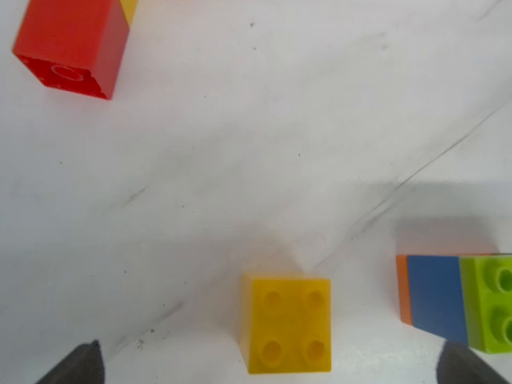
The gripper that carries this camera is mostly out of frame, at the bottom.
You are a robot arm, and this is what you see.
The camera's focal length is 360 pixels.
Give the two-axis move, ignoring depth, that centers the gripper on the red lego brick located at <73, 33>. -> left by 3 inches, up by 3 inches
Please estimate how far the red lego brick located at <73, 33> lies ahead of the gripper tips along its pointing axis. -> 4 inches
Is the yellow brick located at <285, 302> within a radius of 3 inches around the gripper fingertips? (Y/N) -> Y
